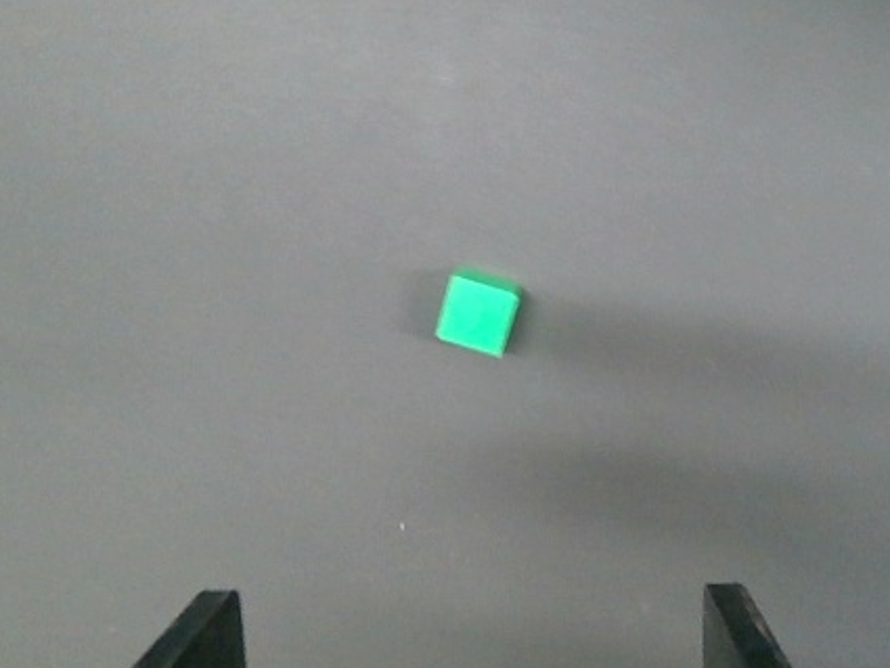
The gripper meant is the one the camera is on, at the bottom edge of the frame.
Question: What is the forward (approach-axis) distance from the jaw tips to the green cube in inches?
Answer: 11.3

Question: Within 0.9 inches, is the end effector aimed at the green cube?
Answer: no

